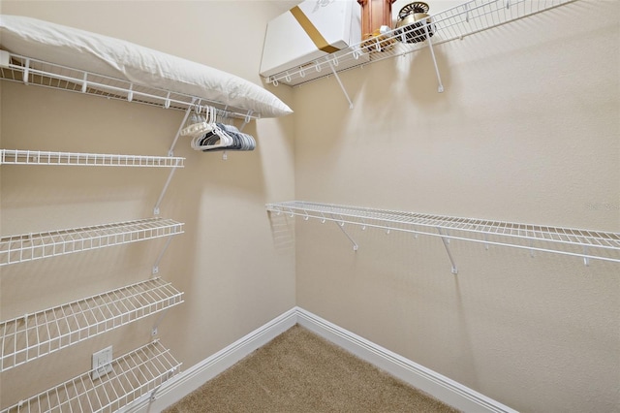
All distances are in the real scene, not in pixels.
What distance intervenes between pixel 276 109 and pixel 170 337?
55.0 inches

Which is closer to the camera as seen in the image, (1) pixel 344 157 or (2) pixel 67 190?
(2) pixel 67 190

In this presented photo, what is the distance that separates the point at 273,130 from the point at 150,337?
1.47 m

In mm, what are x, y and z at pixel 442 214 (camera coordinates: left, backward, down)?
(-715, -1424, 45)

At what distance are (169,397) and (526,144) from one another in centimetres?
218

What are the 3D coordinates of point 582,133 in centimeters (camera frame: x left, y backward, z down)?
(-110, -106, -29)

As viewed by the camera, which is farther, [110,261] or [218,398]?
[218,398]

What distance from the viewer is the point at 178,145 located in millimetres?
1426

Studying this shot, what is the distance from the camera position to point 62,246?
1.07 metres

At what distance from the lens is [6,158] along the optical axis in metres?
0.95

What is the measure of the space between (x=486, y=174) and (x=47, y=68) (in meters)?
1.82

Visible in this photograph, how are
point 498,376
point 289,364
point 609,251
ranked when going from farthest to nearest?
point 289,364
point 498,376
point 609,251

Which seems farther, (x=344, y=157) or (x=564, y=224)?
(x=344, y=157)

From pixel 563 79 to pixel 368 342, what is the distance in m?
1.71

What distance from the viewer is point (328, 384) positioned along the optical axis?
5.17 ft

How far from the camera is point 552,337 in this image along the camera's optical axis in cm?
116

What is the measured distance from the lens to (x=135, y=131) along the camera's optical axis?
1268 millimetres

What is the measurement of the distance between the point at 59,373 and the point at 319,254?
1485 mm

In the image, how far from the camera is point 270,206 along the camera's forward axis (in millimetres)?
1908

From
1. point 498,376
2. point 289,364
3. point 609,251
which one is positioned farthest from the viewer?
point 289,364

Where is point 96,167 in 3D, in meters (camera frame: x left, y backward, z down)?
(0.94, -1.16, -0.17)

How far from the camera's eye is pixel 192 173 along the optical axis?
4.90ft

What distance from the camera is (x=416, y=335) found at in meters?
1.56
